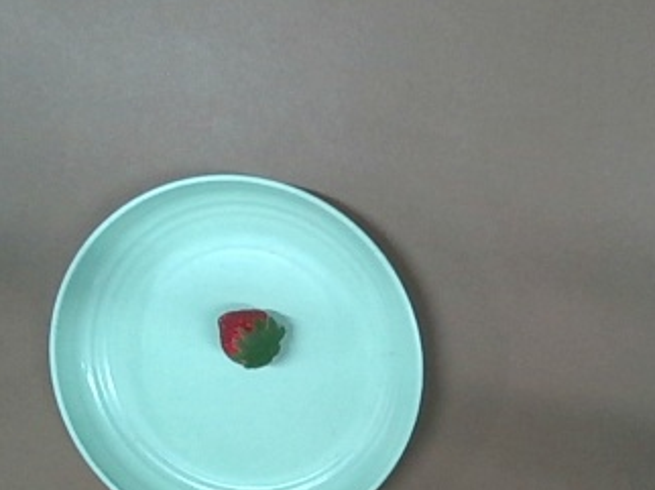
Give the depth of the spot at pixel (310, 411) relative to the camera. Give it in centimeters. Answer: 42.8 cm from the camera.
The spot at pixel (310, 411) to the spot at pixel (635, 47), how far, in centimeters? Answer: Around 25.3 cm.
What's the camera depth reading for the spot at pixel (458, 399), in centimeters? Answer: Looks like 42.1 cm.
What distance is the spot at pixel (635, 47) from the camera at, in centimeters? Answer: About 39.0 cm.
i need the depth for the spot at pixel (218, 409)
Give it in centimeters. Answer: Roughly 43.7 cm.
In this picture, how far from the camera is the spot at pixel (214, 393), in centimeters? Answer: Close to 43.7 cm.
